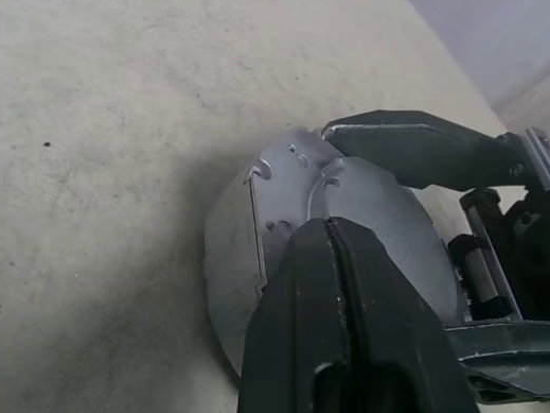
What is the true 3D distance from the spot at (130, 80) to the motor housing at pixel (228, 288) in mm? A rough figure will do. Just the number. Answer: 85
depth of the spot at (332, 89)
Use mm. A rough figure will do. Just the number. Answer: 244
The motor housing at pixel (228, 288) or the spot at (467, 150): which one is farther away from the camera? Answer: spot at (467, 150)
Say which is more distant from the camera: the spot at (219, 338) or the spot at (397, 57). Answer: spot at (397, 57)
